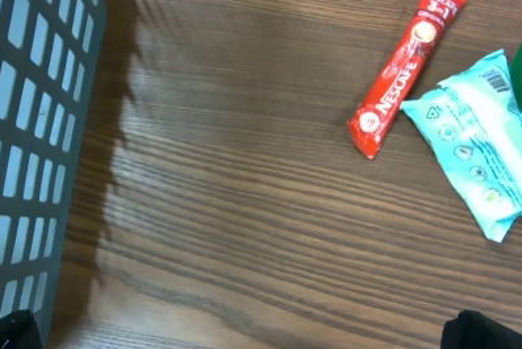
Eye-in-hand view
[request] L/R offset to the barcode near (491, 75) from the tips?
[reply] right by 17.4cm
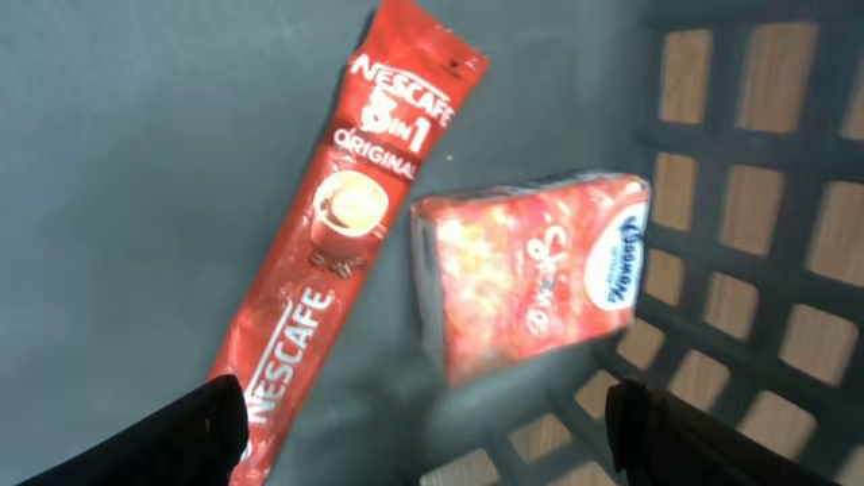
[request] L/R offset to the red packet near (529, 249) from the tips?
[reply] right by 2.9cm
